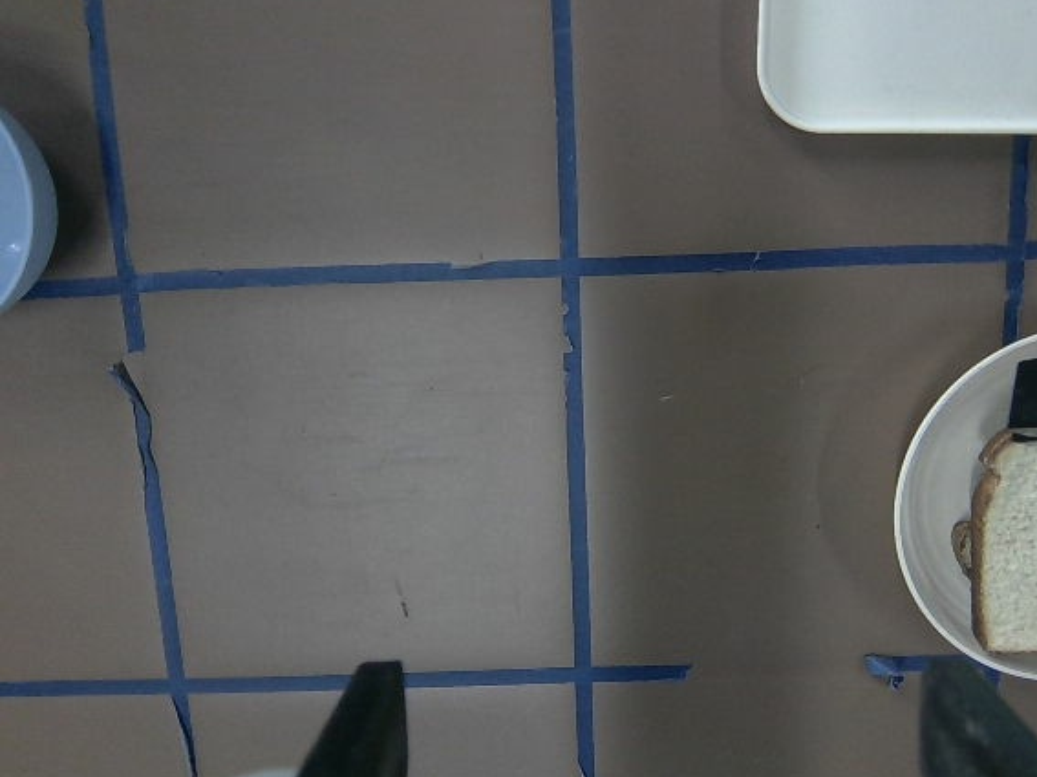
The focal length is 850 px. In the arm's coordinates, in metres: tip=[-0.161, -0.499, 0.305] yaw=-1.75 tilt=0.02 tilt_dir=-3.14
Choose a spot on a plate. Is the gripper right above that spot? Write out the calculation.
Plate: pixel (933, 540)
Where the gripper would land: (614, 405)
Gap right in the image ≈ 0.179 m
Gap up in the image ≈ -0.082 m
Image right, in the arm's axes = (cos(yaw), sin(yaw)) = (cos(-1.75), sin(-1.75)) = (-0.178, -0.984)
Image up, in the arm's axes = (-sin(yaw), cos(yaw)) = (0.984, -0.178)
Move = gap right × image right + gap up × image up = 0.179 × (-0.178, -0.984) + (-0.082) × (0.984, -0.178) = (-0.113, -0.162) m
New position = tip + move = (-0.161, -0.499) + (-0.113, -0.162) = (-0.274, -0.661) m
Length of the move = √((-0.113)² + (-0.162)²) = 0.198 m
Lined up (within 0.02 m)? 0.198 ≥ 0.02, so no
